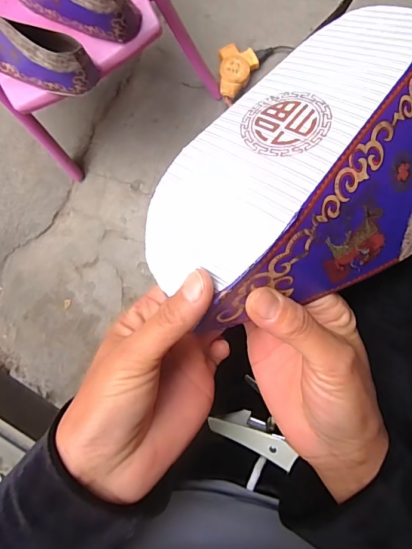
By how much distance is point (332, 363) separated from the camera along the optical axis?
220mm

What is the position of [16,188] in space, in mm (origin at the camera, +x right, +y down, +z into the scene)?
(-383, -179, 857)

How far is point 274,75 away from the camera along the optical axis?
245 mm

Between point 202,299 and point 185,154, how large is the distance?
0.273 feet

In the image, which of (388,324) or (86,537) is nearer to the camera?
(86,537)

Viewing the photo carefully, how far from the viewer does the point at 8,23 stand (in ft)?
1.634

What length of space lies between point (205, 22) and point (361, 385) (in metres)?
0.776

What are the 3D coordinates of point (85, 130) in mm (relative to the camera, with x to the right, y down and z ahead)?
(-242, -293, 831)

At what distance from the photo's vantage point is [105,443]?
0.211 m

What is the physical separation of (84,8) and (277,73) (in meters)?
0.396

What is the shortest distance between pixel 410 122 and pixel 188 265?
0.489 ft

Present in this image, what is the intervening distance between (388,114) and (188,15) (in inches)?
27.75

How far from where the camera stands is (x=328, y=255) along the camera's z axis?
218mm

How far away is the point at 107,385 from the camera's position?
214mm

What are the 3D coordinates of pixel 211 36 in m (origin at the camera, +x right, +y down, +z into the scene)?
(0.012, -0.468, 0.770)

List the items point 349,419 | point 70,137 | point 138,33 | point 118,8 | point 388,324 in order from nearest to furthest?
1. point 349,419
2. point 388,324
3. point 118,8
4. point 138,33
5. point 70,137

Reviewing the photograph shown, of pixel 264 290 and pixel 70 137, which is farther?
pixel 70 137

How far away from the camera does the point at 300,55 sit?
0.248 metres

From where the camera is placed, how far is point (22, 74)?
1.849 feet

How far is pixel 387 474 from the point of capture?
0.800 feet

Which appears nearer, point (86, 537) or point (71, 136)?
point (86, 537)

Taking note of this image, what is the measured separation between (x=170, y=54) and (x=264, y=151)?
26.35 inches

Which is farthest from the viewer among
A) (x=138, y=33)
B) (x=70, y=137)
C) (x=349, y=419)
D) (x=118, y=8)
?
(x=70, y=137)
